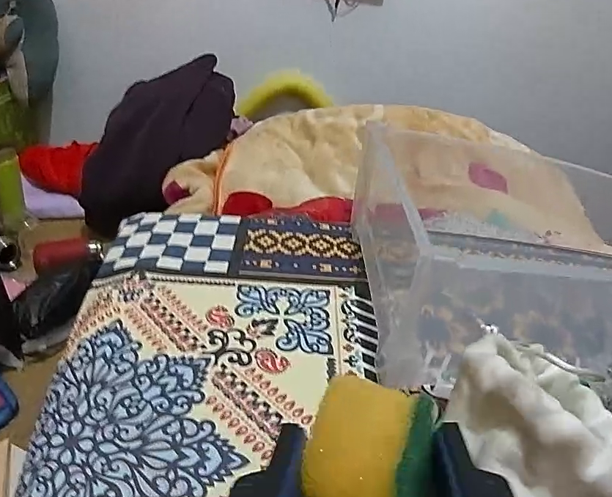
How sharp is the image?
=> It is somewhat soft and grainy, but the main objects are still easy to make out.
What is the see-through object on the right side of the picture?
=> A clear plastic box
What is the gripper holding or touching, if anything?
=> A yellow and green sponge
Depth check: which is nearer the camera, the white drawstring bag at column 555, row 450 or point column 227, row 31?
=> The white drawstring bag at column 555, row 450.
